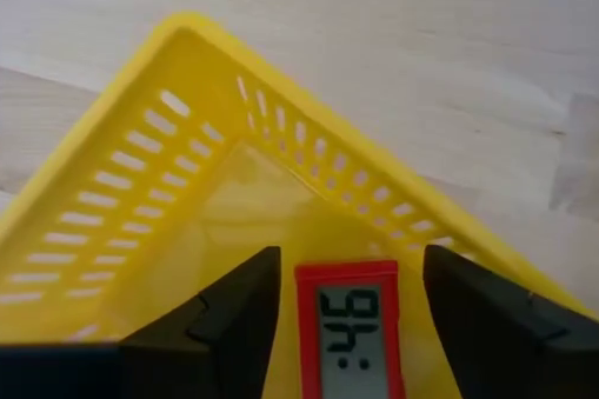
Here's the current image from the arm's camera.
The left-right offset of the yellow bin near (122, 212) with respect to the end effector is 7.6 centimetres to the left.
Looking down the gripper's axis, the fingertips are behind the yellow bin near (122, 212) by 2.1 centimetres.
The TCP, moving up or down in the tool frame to center on the yellow bin near (122, 212), needs to go 0.7 centimetres up.
